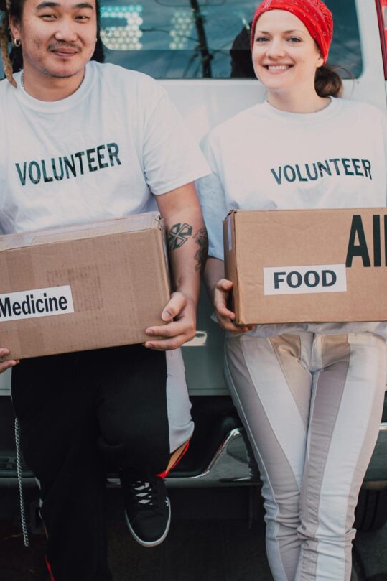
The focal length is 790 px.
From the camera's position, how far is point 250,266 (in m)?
1.95

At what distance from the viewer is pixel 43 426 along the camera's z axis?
2100mm

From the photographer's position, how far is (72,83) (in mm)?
2195

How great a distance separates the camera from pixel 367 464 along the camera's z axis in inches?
84.3

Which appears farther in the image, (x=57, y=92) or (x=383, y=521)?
(x=383, y=521)

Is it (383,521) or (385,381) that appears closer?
(385,381)

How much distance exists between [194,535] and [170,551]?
0.52 ft

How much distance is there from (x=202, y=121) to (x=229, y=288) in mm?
564

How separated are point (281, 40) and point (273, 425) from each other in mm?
1061

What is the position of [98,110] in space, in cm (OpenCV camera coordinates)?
(-27, -51, 219)

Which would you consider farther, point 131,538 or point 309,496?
point 131,538

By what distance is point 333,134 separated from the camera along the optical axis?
2200 mm

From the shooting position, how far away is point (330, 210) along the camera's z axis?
6.40ft

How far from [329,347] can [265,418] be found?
0.26 meters

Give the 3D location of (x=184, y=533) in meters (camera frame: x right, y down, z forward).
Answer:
(-0.04, 0.96, 3.14)

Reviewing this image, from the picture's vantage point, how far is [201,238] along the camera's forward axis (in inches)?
86.4

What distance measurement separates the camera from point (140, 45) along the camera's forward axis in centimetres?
234

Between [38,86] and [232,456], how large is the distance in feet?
3.82

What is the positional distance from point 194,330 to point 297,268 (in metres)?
0.33

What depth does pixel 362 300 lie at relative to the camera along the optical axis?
1.99 meters

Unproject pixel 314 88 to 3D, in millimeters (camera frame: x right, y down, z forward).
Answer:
(354, -592, 2295)
